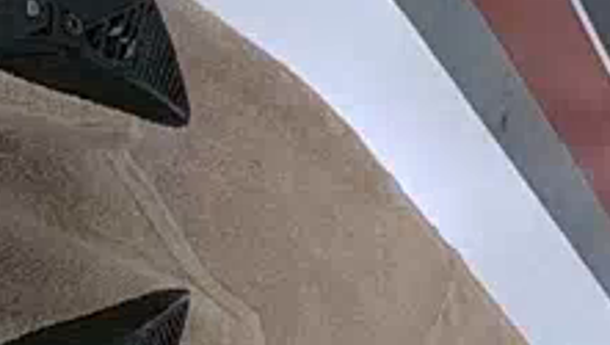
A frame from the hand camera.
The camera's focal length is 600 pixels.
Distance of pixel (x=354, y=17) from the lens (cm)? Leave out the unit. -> 39.4
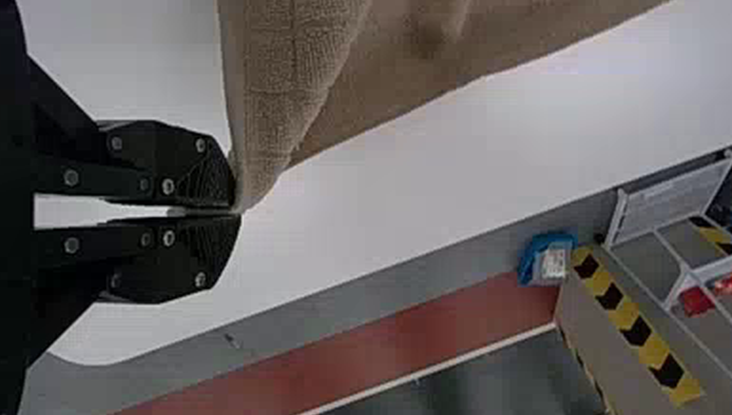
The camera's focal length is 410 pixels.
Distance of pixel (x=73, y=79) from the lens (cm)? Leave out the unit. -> 25.2
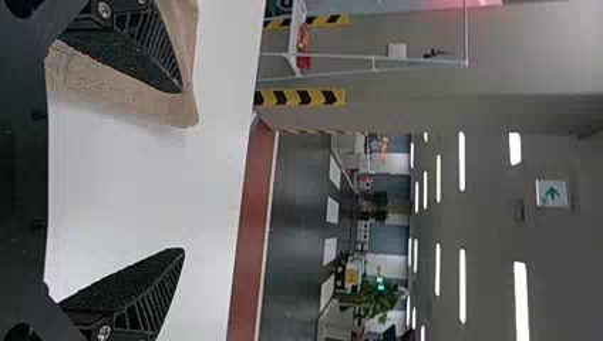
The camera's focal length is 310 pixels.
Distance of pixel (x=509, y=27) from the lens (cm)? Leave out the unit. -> 210.5
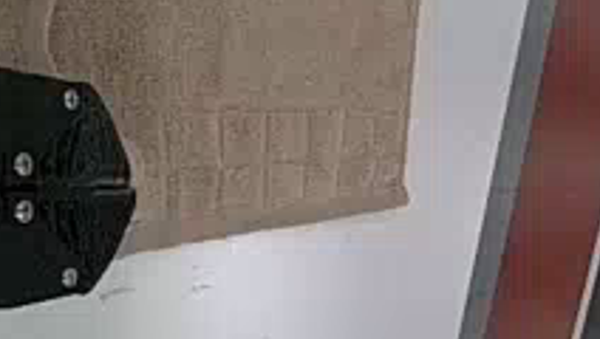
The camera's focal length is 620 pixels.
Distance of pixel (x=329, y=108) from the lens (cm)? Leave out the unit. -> 36.8
